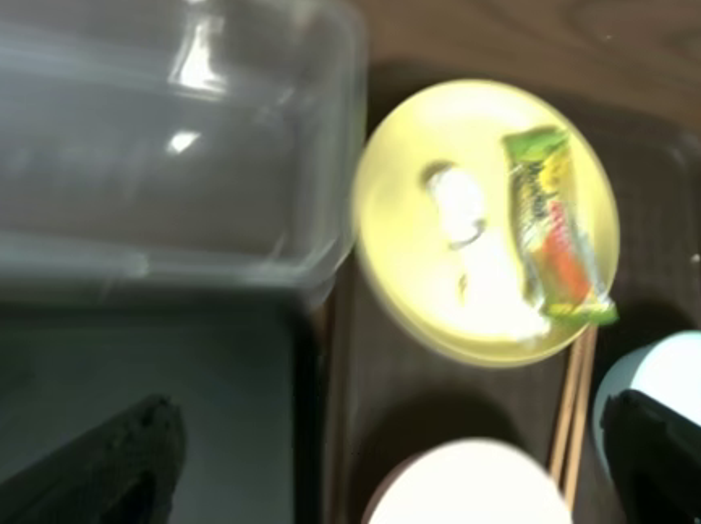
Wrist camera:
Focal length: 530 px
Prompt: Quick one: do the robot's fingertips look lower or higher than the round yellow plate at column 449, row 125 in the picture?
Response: lower

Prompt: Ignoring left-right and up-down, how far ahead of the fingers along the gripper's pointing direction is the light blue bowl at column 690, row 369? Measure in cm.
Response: approx. 20.8 cm

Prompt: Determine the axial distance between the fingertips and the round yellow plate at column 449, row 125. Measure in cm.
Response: approx. 27.6 cm

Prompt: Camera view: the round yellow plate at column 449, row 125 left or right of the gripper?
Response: right

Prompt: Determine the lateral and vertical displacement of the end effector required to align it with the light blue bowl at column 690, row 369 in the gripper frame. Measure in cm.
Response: right 20.4 cm and down 16.7 cm

